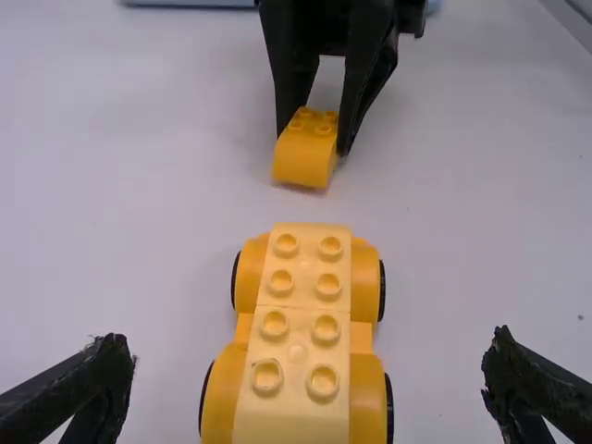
Question: Along the tool's pointing axis, how far past the tip is the car at (x=302, y=319)? Say it as you would aloud.
Answer: twenty-three millimetres

Question: What left-right shift would put the TCP in line with the car at (x=302, y=319)? Say it as you would aloud.
Answer: one millimetre to the left

